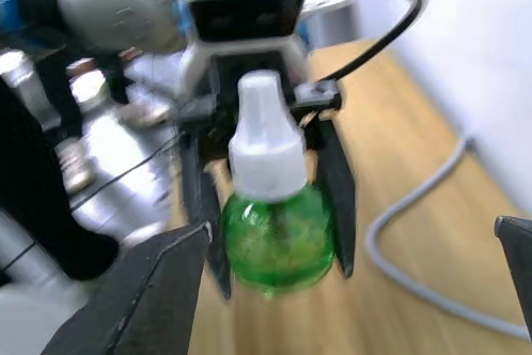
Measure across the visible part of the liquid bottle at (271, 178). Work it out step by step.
Physical size: about 8.0 cm
Edge pixels: (259, 70), (285, 291)
Apparent size = sqrt((285 - 259)^2 + (291 - 70)^2) = 223 px
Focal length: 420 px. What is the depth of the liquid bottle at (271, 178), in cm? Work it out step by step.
Depth = focal length * physical size / apparent size = 420 * 8.0 / 223 = 15.1 cm
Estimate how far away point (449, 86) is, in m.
0.442
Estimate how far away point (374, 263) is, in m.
0.305
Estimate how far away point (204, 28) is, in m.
0.173
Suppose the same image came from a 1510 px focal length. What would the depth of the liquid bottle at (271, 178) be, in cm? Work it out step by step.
Depth = focal length * physical size / apparent size = 1510 * 8.0 / 223 = 54.2 cm
